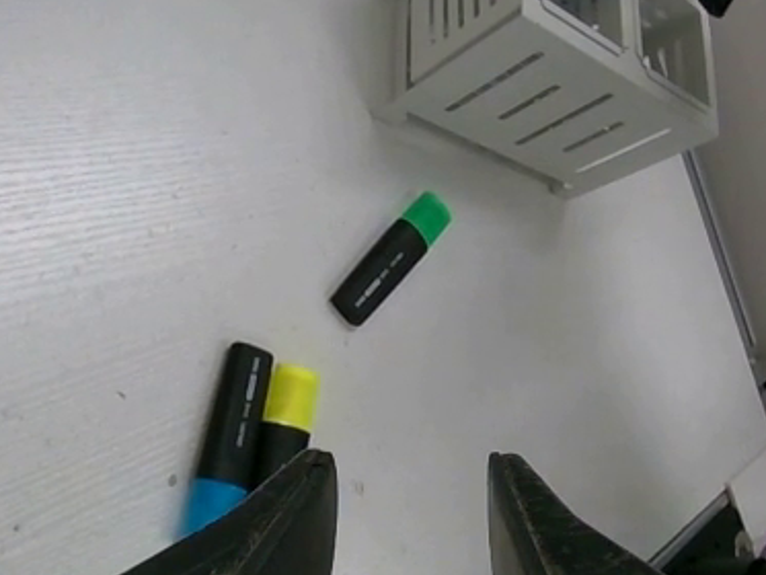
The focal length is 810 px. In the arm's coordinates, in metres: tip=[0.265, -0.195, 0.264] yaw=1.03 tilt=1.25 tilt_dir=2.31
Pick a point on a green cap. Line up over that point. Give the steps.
Green cap: at (428, 214)
Spot straight below the gripper: (39, 536)
Error right in the image: about 0.196 m
Error up in the image: about 0.200 m
Image right, in the arm's axes = (cos(yaw), sin(yaw)) = (cos(1.03), sin(1.03)) = (0.515, 0.857)
Image up, in the arm's axes = (-sin(yaw), cos(yaw)) = (-0.857, 0.515)
Move = error right * image right + error up * image up = 0.196 * (0.515, 0.857) + 0.200 * (-0.857, 0.515) = (-0.070, 0.271) m
Target = tip + move = (0.265, -0.195) + (-0.070, 0.271) = (0.195, 0.076) m
Distance to move = sqrt((-0.070)^2 + 0.271^2) = 0.280 m
Lined up before moving (within 0.02 m)? 0.280 >= 0.02, so no
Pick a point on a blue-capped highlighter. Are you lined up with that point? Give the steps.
Blue-capped highlighter: at (222, 475)
Spot straight below the gripper: (39, 536)
Error right in the image: about 0.074 m
Error up in the image: about 0.030 m
Image right, in the arm's axes = (cos(yaw), sin(yaw)) = (cos(1.03), sin(1.03)) = (0.515, 0.857)
Image up, in the arm's axes = (-sin(yaw), cos(yaw)) = (-0.857, 0.515)
Move = error right * image right + error up * image up = 0.074 * (0.515, 0.857) + 0.030 * (-0.857, 0.515) = (0.012, 0.079) m
Target = tip + move = (0.265, -0.195) + (0.012, 0.079) = (0.277, -0.116) m
Distance to move = sqrt(0.012^2 + 0.079^2) = 0.080 m
Lined up (within 0.02 m)? 0.080 >= 0.02, so no
